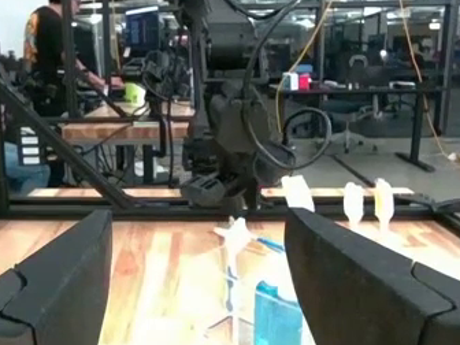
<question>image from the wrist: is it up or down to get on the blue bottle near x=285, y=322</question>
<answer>Down.</answer>
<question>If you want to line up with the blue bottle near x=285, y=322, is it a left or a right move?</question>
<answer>Right.</answer>
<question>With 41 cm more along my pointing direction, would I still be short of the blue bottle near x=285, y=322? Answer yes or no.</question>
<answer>No.</answer>
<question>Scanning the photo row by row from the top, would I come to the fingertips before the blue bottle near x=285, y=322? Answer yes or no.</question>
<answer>Yes.</answer>
